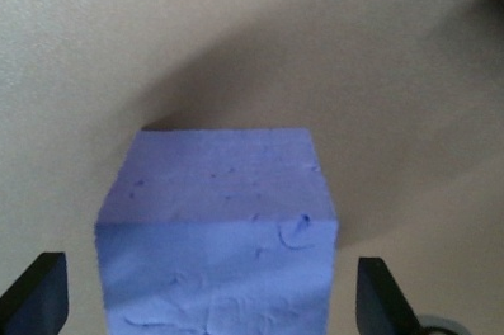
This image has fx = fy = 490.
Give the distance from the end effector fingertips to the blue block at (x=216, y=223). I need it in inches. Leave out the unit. 2.1
